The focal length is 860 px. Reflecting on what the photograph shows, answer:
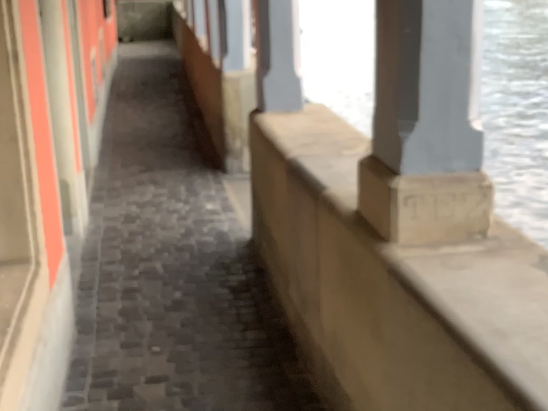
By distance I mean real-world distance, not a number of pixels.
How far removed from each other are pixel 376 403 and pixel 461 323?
0.63m

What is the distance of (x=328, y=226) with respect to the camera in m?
2.91

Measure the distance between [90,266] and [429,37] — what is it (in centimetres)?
270

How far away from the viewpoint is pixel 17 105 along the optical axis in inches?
109

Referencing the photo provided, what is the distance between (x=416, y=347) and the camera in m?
2.06

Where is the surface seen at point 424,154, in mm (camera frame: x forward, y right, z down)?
(2385, 407, -138)

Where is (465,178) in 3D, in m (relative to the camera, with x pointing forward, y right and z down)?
(2.44, 0.53, -0.07)

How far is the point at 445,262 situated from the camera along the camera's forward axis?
225 cm

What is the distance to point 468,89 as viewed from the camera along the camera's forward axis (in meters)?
2.39

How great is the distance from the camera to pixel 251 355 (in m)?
3.44

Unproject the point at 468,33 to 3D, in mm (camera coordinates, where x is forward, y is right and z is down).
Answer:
(2354, 516, -457)

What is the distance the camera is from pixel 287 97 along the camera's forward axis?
14.8ft

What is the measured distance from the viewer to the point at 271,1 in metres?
4.42

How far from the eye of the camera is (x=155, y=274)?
4.38 m
